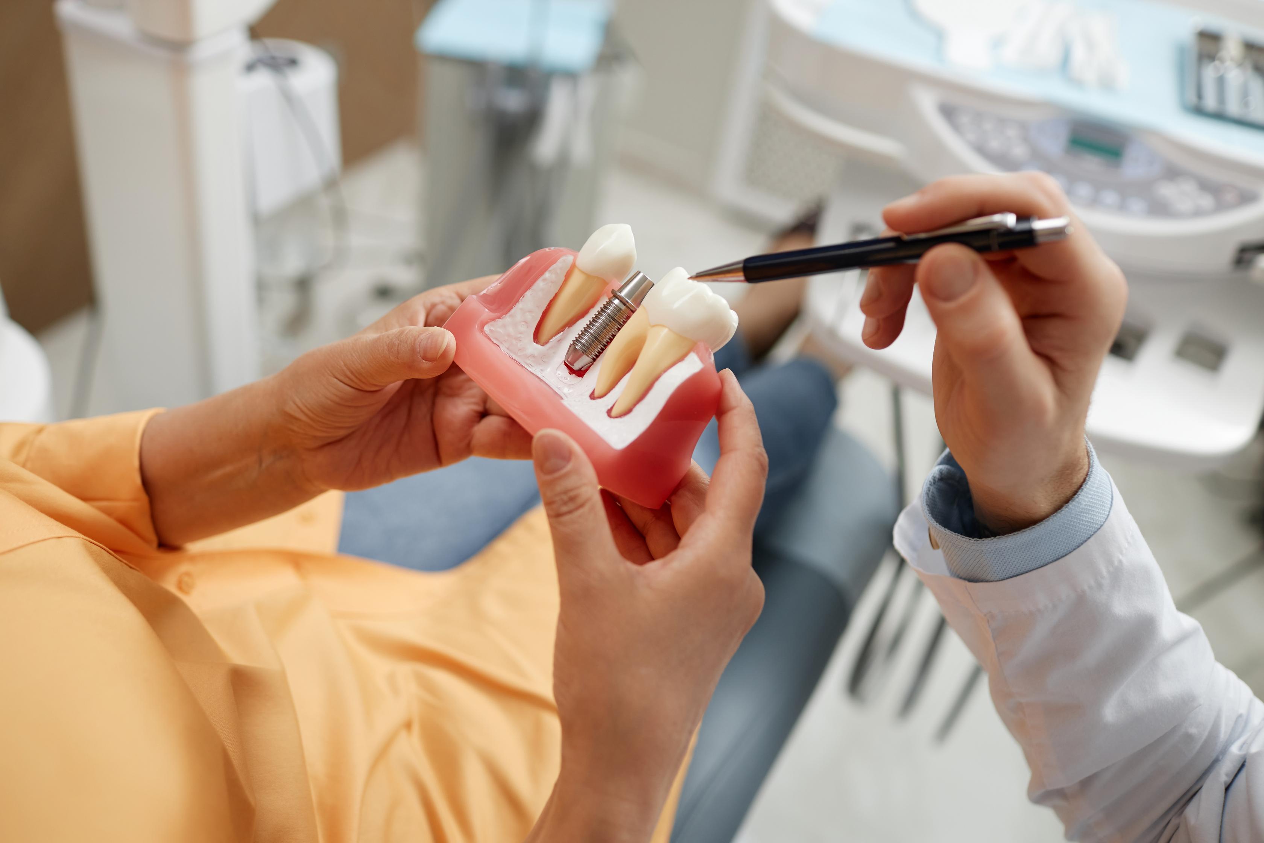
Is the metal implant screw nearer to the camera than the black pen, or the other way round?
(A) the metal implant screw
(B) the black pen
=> (B)
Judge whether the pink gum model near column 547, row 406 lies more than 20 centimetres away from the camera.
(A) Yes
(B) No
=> (A)
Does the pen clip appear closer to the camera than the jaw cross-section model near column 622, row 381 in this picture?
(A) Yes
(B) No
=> (A)
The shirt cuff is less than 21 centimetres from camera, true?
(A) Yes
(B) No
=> (B)
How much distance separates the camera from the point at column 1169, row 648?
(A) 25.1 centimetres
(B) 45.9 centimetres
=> (B)
